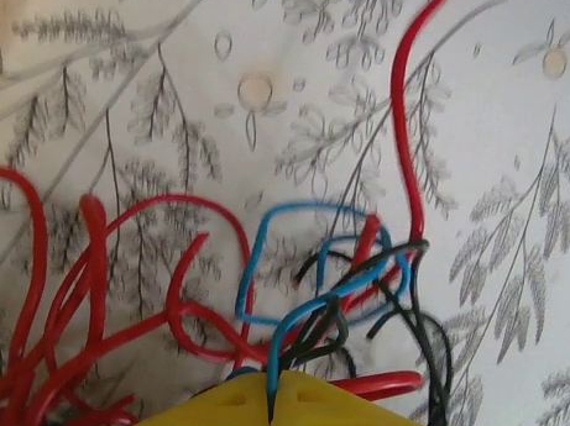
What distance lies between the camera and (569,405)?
149mm

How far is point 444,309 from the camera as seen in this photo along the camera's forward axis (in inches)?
5.42

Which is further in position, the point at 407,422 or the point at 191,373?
the point at 191,373

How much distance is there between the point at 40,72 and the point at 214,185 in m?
0.049

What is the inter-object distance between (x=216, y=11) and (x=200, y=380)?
0.094 meters

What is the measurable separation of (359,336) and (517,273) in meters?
0.052

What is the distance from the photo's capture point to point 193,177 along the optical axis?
0.393 ft

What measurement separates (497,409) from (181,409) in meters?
0.107

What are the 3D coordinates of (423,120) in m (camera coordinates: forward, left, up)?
(0.134, -0.038, 0.025)

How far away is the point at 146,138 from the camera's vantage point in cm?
11.7

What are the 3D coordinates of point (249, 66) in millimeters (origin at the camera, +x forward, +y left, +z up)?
(122, 9, 37)

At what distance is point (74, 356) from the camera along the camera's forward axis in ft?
0.373

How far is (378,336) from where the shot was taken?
0.133 m

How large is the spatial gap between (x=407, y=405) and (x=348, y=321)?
3.1 cm

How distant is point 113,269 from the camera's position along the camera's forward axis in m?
0.116

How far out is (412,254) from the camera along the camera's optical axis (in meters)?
0.131

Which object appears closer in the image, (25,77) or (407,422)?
(407,422)

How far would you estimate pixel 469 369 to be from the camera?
5.52 inches

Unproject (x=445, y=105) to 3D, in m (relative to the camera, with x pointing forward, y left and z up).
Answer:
(0.136, -0.044, 0.030)

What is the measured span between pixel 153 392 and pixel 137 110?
0.070 meters

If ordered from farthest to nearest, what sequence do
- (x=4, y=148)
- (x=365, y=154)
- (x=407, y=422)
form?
(x=365, y=154), (x=4, y=148), (x=407, y=422)

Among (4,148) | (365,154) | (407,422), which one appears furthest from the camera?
(365,154)

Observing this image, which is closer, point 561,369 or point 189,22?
point 189,22
